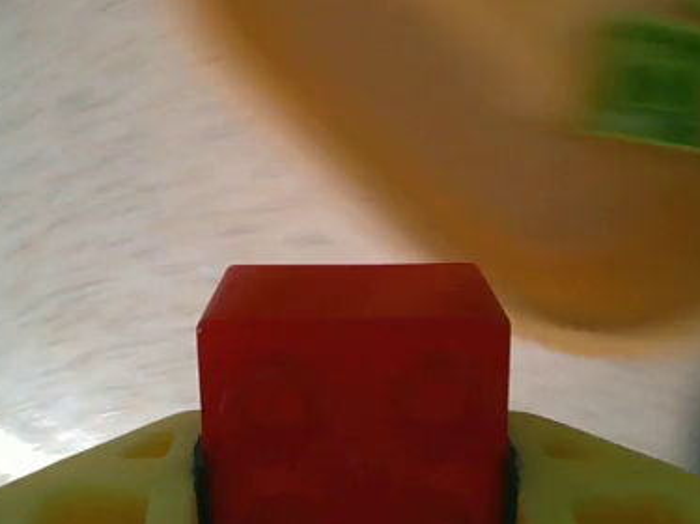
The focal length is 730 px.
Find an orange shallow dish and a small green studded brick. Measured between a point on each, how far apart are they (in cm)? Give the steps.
Orange shallow dish: at (616, 248), depth ≈ 20.8 cm
Small green studded brick: at (663, 68), depth ≈ 18.8 cm
Difference in the image plane ≈ 4.9 cm
Depth difference = 20.8 − 18.8 = 2.0 cm
Straight-line distance = √(difference in the image plane² + depth difference²) = √(4.9² + 2.0²) = 5.3 cm
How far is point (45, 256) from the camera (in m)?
0.221
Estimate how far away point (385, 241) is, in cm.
21.6
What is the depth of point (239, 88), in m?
0.218
